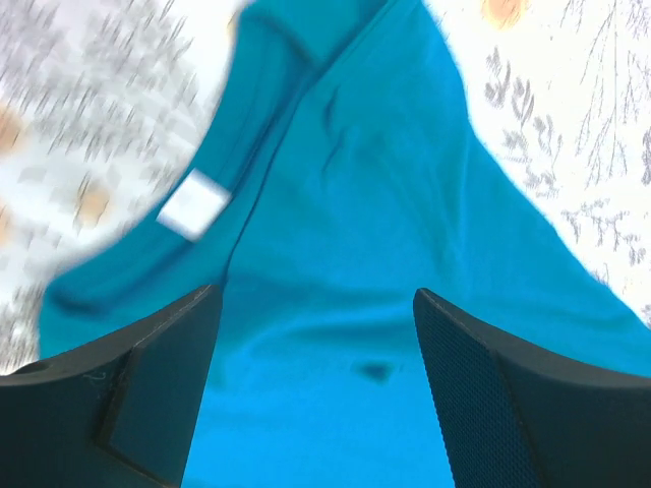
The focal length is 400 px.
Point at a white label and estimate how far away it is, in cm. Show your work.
Position in the image: (197, 202)
Edge pixels: (174, 231), (213, 182)
Apparent size = √((213 - 174)² + (231 - 182)²) = 63 px
Real size ≈ 3.0 cm
Depth = focal length · real size / apparent size = 400 · 3.0 / 63 = 19.0 cm
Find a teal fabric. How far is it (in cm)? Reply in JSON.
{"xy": [371, 198], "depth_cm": 21.1}
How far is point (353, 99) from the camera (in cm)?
18.5
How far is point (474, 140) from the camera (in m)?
0.217
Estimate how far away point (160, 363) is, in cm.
9.6
